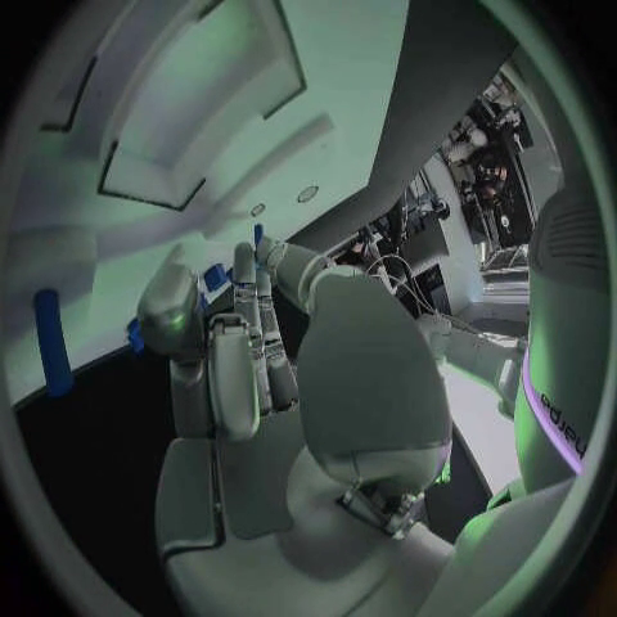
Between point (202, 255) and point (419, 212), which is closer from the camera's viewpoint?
point (202, 255)

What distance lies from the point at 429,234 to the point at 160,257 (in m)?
1.659

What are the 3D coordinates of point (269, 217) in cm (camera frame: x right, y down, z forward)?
(-3.3, -6.9, 15.5)

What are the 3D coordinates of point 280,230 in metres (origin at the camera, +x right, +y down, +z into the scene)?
(-0.028, -0.077, 0.205)

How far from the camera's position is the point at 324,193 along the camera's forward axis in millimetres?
177

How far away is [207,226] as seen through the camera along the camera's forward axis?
11.1 cm

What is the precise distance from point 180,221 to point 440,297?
3.386 m

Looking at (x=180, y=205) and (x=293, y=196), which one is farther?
(x=293, y=196)

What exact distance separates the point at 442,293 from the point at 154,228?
341.1cm

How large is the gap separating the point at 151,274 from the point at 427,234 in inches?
65.56

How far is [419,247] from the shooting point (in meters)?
1.241

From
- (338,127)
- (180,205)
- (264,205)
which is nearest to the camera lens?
(180,205)

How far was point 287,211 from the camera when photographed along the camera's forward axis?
0.163 metres

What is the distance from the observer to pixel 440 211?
3.571 feet

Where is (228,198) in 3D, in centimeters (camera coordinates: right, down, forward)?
(-4.9, -5.7, 9.7)

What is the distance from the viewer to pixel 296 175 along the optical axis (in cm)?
11.8

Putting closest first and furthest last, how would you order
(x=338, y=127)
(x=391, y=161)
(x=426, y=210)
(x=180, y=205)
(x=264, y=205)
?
1. (x=180, y=205)
2. (x=338, y=127)
3. (x=264, y=205)
4. (x=391, y=161)
5. (x=426, y=210)

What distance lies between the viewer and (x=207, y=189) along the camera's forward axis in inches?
3.13

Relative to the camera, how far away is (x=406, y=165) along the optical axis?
215mm

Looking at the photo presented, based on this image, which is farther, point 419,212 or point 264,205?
point 419,212

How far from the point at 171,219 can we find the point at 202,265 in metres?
0.078

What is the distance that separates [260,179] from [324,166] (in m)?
0.061

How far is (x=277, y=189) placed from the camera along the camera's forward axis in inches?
4.72
